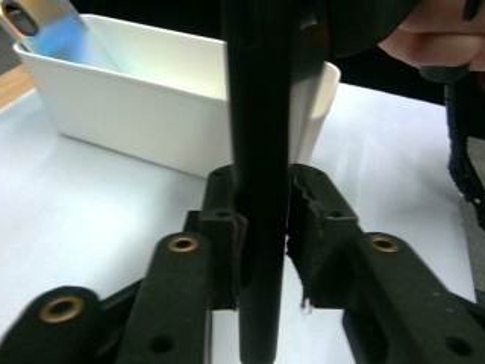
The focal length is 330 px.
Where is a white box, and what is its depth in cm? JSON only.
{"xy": [147, 109], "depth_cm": 26.8}
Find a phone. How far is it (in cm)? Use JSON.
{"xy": [43, 23], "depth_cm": 29.6}
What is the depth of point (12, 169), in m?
0.309
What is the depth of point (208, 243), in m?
0.072
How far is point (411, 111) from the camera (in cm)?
41.7
